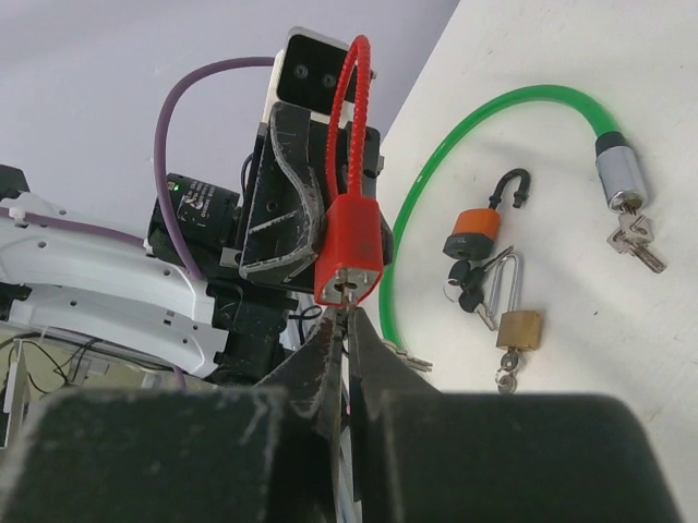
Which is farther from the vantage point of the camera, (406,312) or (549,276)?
(406,312)

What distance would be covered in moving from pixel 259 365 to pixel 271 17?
0.516 meters

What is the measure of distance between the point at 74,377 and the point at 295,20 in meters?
0.722

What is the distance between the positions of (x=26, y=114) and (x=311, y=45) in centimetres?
60.0

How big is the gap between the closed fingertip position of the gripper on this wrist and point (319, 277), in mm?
18

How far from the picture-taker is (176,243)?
11.41 inches

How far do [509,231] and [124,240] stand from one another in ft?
1.039

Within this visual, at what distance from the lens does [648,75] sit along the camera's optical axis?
288 millimetres

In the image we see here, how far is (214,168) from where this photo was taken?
71.4 cm

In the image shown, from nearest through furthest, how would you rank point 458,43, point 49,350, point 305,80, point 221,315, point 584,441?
1. point 584,441
2. point 305,80
3. point 221,315
4. point 458,43
5. point 49,350

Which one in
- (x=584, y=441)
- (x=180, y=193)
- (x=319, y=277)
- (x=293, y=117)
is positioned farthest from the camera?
(x=180, y=193)

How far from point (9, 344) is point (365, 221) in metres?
0.801

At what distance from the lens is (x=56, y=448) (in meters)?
0.031

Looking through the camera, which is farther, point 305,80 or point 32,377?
point 32,377

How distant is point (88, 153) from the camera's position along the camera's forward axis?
26.10 inches

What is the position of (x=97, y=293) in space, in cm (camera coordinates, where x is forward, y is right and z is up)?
(40.4, -24.3, -2.8)

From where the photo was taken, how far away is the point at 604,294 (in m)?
0.257

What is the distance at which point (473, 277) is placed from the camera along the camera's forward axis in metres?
0.354

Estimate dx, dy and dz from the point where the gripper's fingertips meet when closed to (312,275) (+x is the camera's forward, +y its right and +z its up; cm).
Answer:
(7.2, -1.8, 1.2)

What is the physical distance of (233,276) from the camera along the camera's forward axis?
0.338m

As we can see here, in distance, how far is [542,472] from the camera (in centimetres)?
3.0

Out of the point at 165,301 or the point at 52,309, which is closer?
the point at 165,301

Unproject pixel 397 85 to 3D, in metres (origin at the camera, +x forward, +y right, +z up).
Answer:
(0.725, 0.080, 0.307)

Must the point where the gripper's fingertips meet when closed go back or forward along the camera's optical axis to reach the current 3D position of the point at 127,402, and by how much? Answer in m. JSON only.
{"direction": "back", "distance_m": 0.116}

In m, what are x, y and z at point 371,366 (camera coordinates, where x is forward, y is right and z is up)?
(0.090, 0.004, -0.022)

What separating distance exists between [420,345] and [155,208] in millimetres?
254

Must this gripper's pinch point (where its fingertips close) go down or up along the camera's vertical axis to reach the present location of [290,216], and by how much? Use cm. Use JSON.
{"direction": "up", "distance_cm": 3.9}
